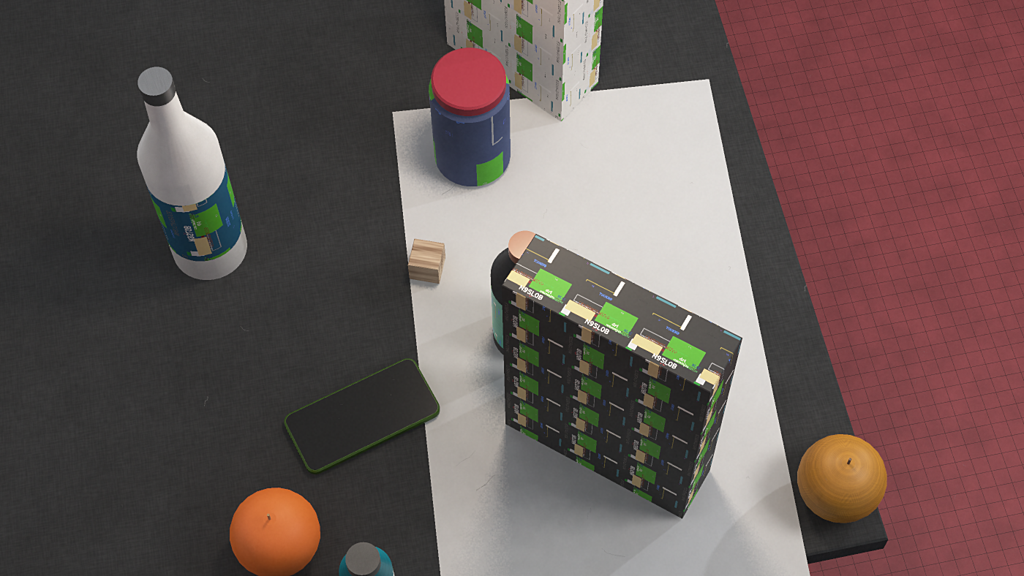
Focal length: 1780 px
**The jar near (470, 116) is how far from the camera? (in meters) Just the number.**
1.73

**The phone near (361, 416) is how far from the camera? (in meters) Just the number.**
1.72

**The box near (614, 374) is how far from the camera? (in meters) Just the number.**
1.49

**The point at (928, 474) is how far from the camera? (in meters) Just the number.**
2.54

